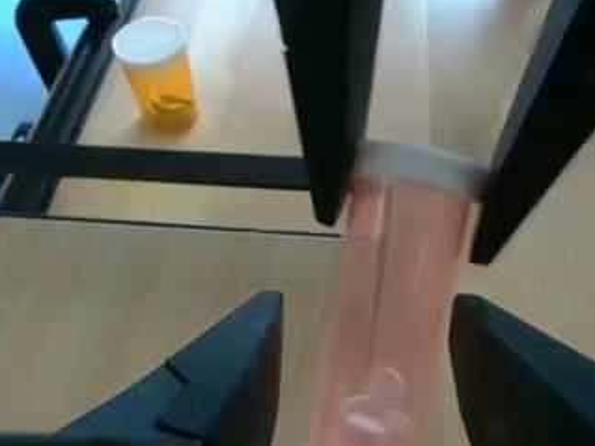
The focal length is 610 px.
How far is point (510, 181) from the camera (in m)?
0.107
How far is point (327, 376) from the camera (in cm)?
12.0
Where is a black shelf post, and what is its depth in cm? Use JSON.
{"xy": [73, 81], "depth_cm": 42.0}
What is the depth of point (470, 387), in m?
0.093
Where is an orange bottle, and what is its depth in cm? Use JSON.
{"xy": [157, 71], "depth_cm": 36.8}
